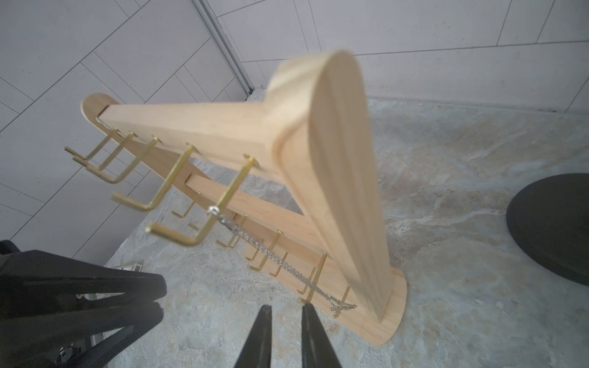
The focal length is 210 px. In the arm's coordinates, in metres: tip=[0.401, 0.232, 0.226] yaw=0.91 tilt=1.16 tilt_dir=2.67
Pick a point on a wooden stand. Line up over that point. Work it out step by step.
Wooden stand: pixel (305, 136)
Where the gripper would land: (357, 347)
Gap right in the picture ≈ 0.035 m, after correcting for the viewing angle (in raw pixels, the point is left of the landing spot)
Gap up in the picture ≈ 0.017 m
Picture right, in the arm's axes = (cos(yaw), sin(yaw)) = (cos(0.91), sin(0.91)) = (0.614, 0.790)
Picture up, in the arm's axes = (-sin(yaw), cos(yaw)) = (-0.790, 0.614)
Move = gap right × picture right + gap up × picture up = 0.035 × (0.614, 0.790) + 0.017 × (-0.790, 0.614) = (0.008, 0.038) m
Goal = tip + move = (0.401, 0.232) + (0.008, 0.038) = (0.409, 0.270) m
Length of the move = √(0.008² + 0.038²) = 0.039 m
Lined up to begin with (within 0.02 m)? 0.039 ≥ 0.02, so no
